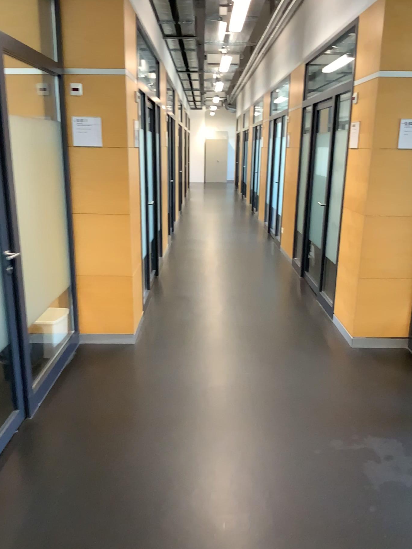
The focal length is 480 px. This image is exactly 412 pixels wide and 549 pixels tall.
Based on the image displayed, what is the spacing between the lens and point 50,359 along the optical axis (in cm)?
327

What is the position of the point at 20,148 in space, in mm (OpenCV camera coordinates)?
(-1355, -925, 3514)

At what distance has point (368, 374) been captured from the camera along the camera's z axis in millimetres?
3471

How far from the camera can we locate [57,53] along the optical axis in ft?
11.2

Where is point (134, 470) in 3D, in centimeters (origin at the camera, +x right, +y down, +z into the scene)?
(-36, 98, 243)

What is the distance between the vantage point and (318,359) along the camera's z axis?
12.2ft

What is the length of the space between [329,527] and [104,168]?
275 centimetres

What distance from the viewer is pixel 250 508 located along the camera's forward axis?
219cm

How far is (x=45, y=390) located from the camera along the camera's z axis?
3.09 meters

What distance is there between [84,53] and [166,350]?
7.52 ft

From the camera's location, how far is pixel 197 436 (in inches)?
107

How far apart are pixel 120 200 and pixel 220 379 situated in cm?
154

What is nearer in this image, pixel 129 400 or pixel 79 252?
pixel 129 400

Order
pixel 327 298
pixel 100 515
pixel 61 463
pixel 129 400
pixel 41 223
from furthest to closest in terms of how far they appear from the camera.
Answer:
pixel 327 298 → pixel 41 223 → pixel 129 400 → pixel 61 463 → pixel 100 515

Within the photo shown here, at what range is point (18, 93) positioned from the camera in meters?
3.49

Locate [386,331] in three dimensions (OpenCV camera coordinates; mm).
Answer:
(1470, 469, 3956)

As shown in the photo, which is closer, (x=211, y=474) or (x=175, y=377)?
(x=211, y=474)

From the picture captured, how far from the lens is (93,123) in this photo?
353 centimetres

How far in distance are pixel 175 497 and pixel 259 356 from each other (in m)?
1.65

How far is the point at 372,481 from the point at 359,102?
8.91ft

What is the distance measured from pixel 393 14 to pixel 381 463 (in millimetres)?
3004

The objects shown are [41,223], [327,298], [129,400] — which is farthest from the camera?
[327,298]

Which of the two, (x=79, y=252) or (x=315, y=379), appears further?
(x=79, y=252)
